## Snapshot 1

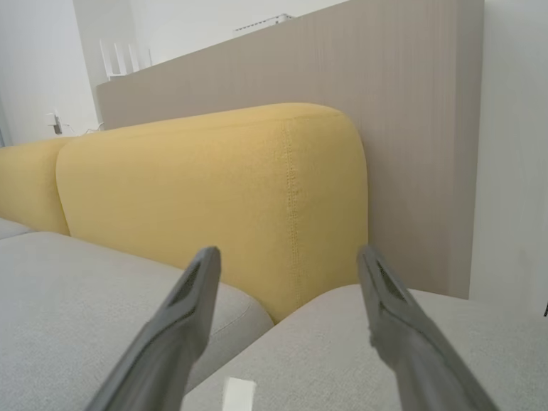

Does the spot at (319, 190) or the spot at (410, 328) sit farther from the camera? It's the spot at (319, 190).
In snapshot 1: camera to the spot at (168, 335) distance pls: Depth: 6.9 centimeters.
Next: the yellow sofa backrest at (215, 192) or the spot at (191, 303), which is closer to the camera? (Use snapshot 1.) Pretty sure it's the spot at (191, 303).
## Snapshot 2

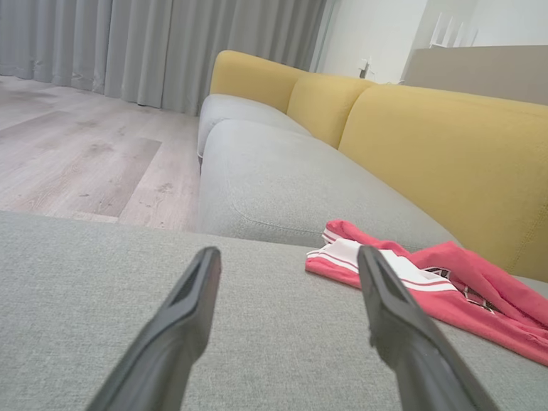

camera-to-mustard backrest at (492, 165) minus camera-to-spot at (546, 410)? Roughly 53.8 centimeters farther from the camera.
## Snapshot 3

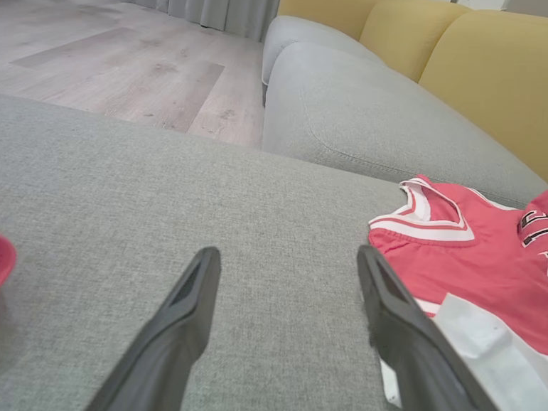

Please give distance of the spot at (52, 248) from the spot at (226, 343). They're about 9.8 centimeters apart.
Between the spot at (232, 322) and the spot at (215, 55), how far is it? It comes to 248.0 centimeters.
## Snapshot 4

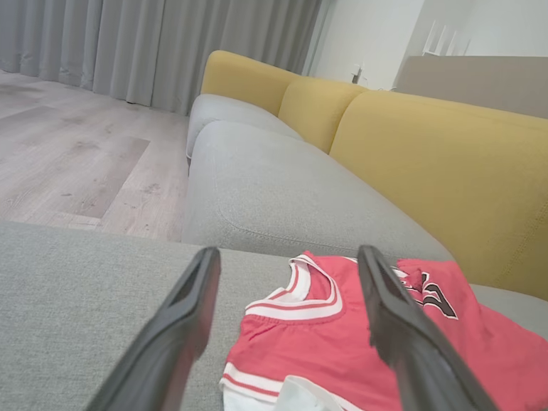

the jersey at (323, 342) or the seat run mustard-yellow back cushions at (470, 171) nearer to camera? The jersey is nearer.
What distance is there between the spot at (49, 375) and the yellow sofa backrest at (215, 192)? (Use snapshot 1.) Roughly 41.3 centimeters.
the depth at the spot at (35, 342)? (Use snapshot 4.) It's 21.2 centimeters away.
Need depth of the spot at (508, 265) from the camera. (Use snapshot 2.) 71.4 centimeters, roughly.
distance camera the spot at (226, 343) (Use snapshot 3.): 14.8 centimeters.
